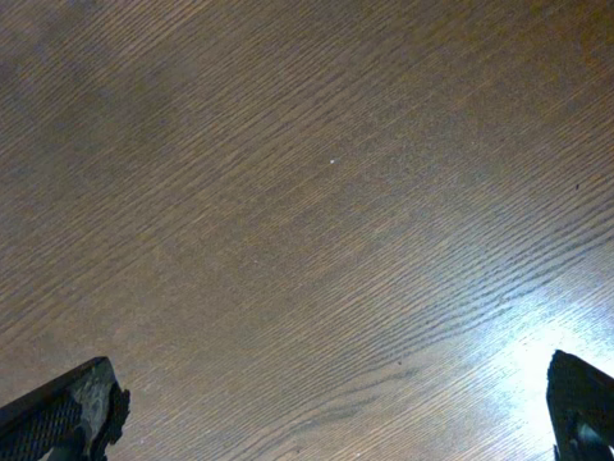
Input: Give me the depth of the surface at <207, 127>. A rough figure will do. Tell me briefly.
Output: Around 0.27 m.
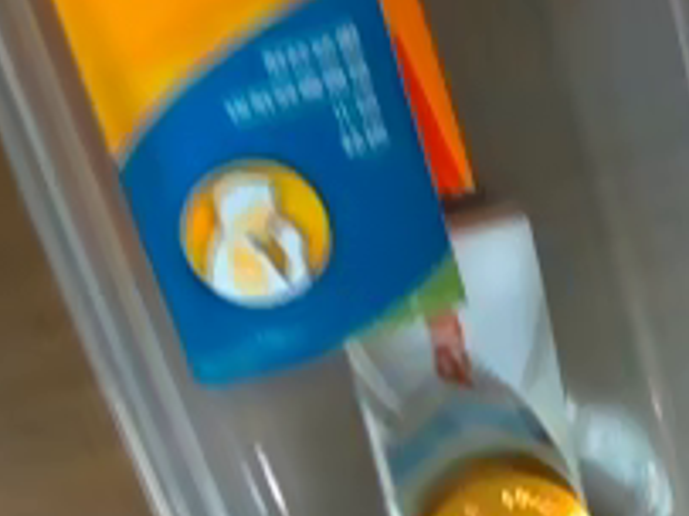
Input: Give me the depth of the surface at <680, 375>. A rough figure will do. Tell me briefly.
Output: Around 0.32 m.
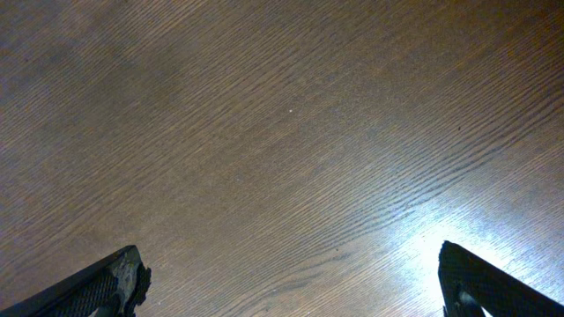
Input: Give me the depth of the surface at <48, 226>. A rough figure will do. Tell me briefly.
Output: Around 0.28 m.
